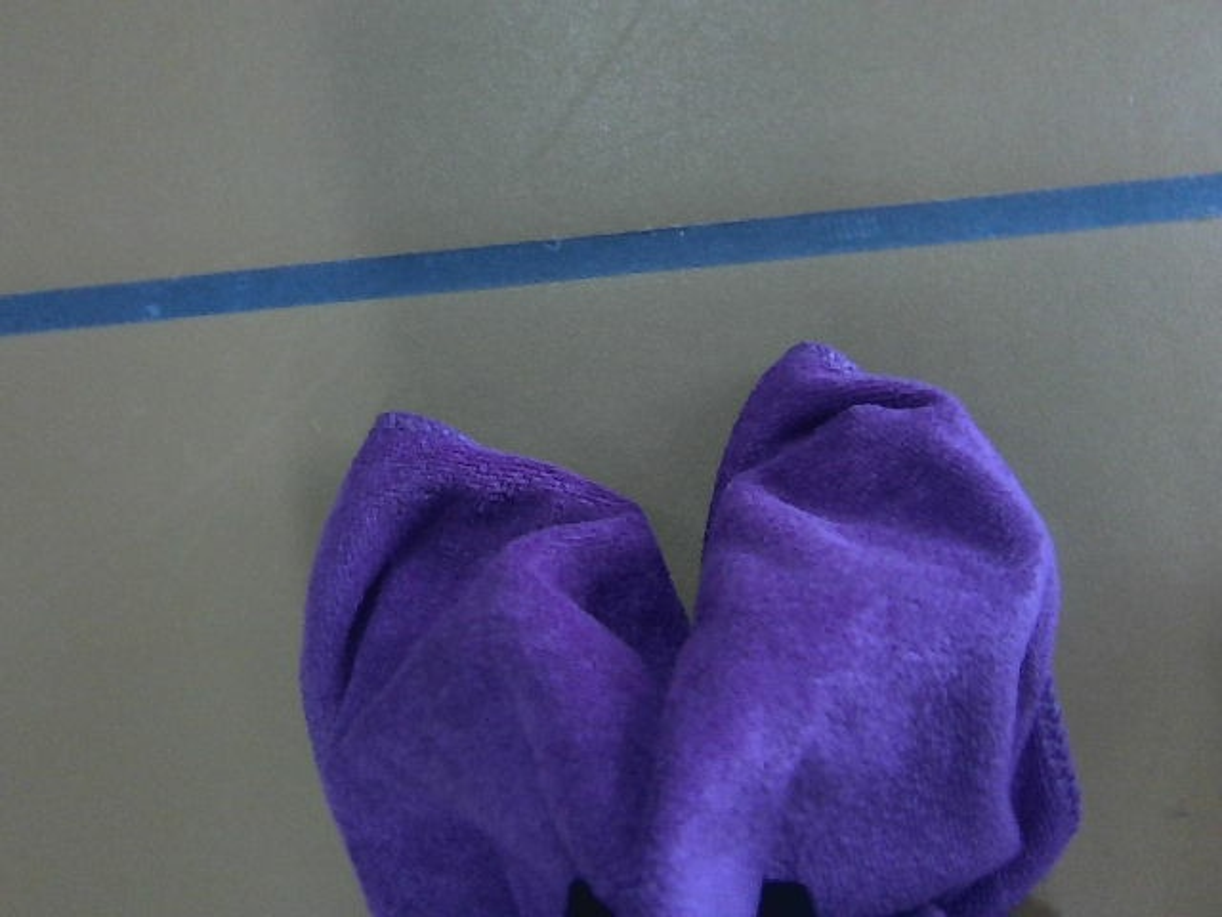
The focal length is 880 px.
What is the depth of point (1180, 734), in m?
0.200
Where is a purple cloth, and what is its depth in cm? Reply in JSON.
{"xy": [527, 730], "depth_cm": 13.8}
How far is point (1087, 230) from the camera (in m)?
0.204
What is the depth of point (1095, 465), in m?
0.202
